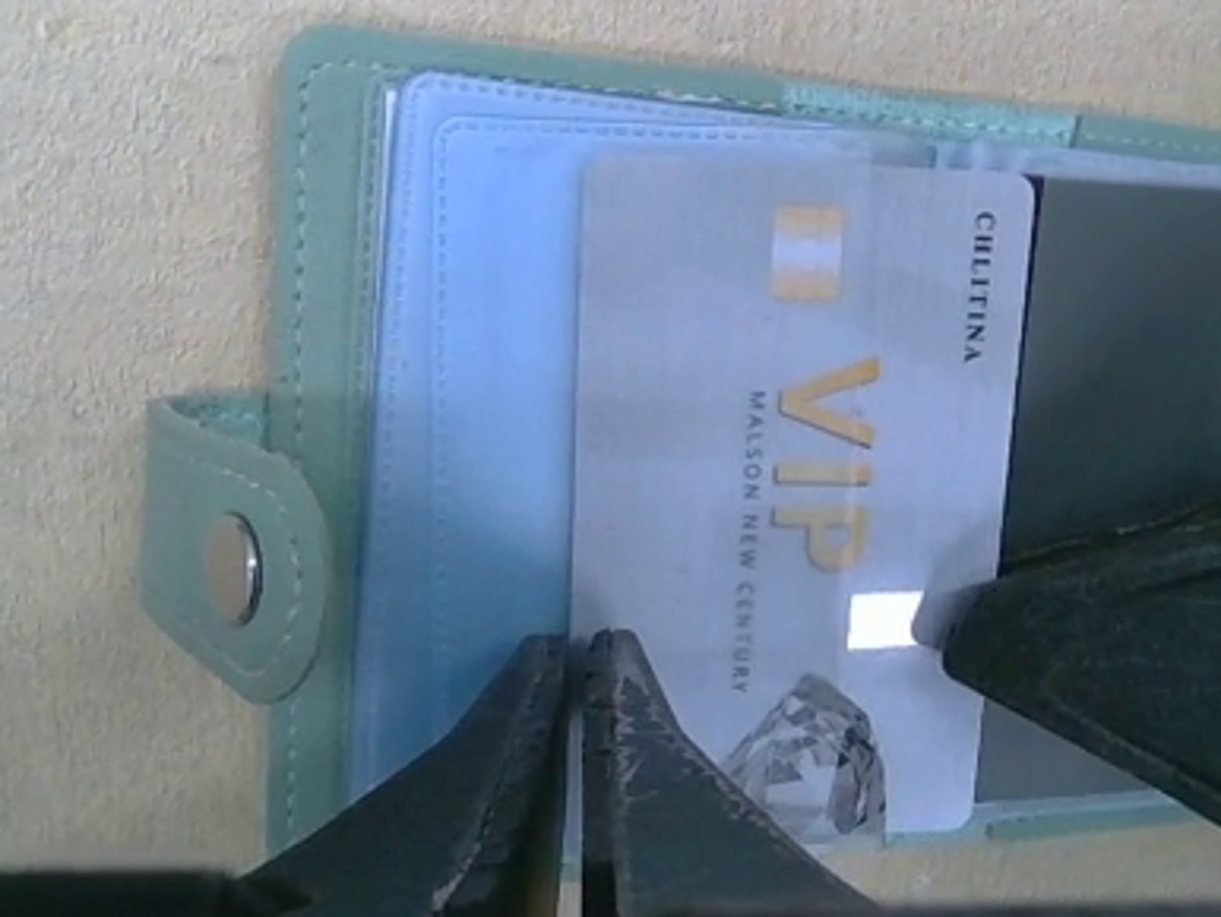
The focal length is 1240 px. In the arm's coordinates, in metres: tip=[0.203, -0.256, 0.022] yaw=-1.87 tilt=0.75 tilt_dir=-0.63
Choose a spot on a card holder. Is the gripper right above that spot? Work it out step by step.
Card holder: at (346, 80)
Spot straight below the gripper: (558, 638)
Error right in the image ≈ -0.025 m
Error up in the image ≈ 0.068 m
Image right, in the arm's axes = (cos(yaw), sin(yaw)) = (cos(-1.87), sin(-1.87)) = (-0.295, -0.956)
Image up, in the arm's axes = (-sin(yaw), cos(yaw)) = (0.956, -0.295)
Move = error right × image right + error up × image up = -0.025 × (-0.295, -0.956) + 0.068 × (0.956, -0.295) = (0.072, 0.004) m
Goal = tip + move = (0.203, -0.256) + (0.072, 0.004) = (0.275, -0.252) m
Distance to move = √(0.072² + 0.004²) = 0.072 m
Lined up (within 0.02 m)? 0.072 ≥ 0.02, so no
